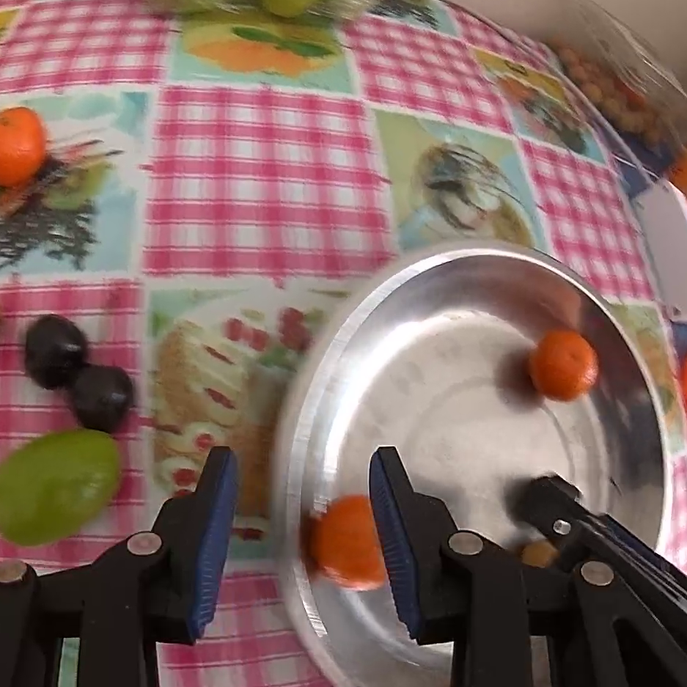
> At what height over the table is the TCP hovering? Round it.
5 centimetres
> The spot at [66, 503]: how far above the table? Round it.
3 centimetres
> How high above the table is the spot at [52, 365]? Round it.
2 centimetres
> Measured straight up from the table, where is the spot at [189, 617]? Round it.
11 centimetres
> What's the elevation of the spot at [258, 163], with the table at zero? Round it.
0 centimetres
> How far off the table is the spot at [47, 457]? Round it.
3 centimetres
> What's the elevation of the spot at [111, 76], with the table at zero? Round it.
0 centimetres
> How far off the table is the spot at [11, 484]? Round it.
3 centimetres
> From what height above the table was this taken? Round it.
18 centimetres
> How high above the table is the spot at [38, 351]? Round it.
2 centimetres
